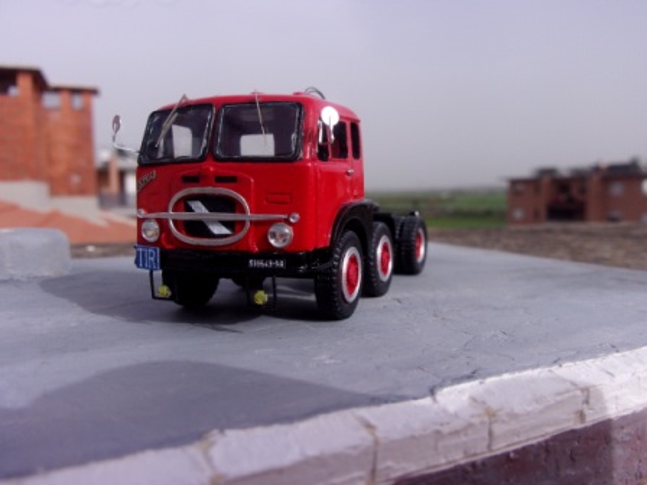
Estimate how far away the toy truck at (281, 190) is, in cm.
19.4
